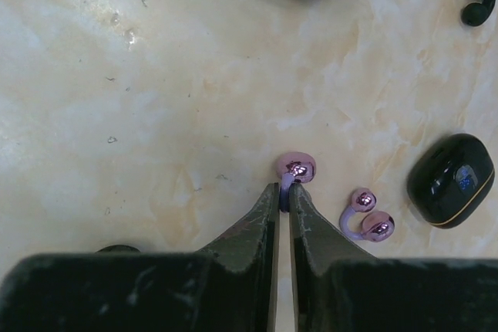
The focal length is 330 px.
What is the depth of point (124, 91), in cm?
12.5
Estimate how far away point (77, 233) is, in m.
0.128
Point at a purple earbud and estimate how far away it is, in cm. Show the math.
Position in the image: (378, 225)
Edges: (350, 203), (379, 241)
Size in pixels = √((379 − 350)² + (241 − 203)²) = 48 px
Actual size ≈ 2.6 cm
Distance from the camera = focal length × actual size ÷ size in pixels = 330 × 2.6 ÷ 48 = 17.9 cm
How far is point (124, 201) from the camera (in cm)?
13.3
